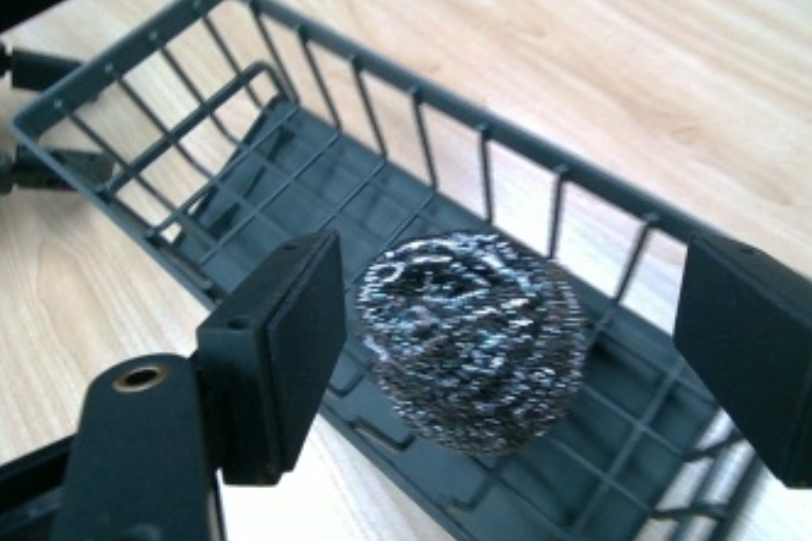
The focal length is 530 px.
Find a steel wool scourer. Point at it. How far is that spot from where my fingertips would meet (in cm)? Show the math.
Where the fingertips would meet: at (510, 290), depth ≈ 11.2 cm
Steel wool scourer: at (470, 334), depth ≈ 12.4 cm
Forward = object depth - fingertip depth = 12.4 - 11.2 = 1.2 cm
Right of the fingertips ≈ -0.8 cm
Down from the fingertips ≈ 1.1 cm
Distance = sqrt(forward^2 + right^2 + down^2) = sqrt(1.2^2 + (-0.8)^2 + 1.1^2) = 1.8 cm
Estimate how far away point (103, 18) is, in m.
0.365
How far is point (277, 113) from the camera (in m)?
0.249
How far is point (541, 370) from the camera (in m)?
0.128
